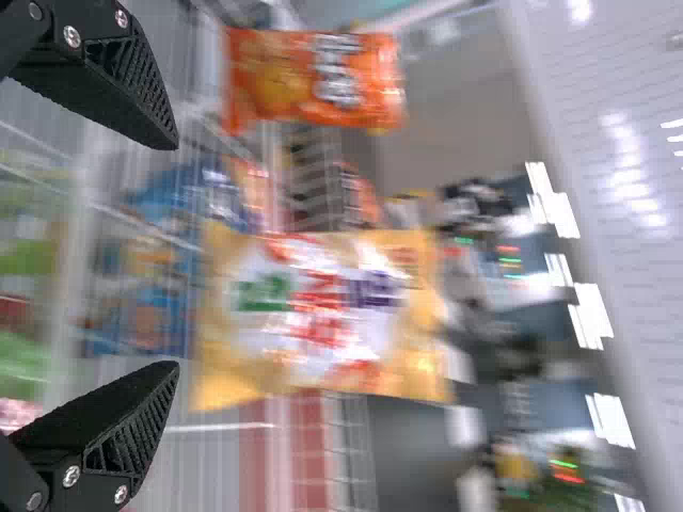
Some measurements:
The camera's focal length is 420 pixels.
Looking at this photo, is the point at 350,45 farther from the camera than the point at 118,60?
Yes
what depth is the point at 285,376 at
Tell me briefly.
Somewhere near 366 millimetres.
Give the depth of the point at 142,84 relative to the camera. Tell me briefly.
125 millimetres, roughly.
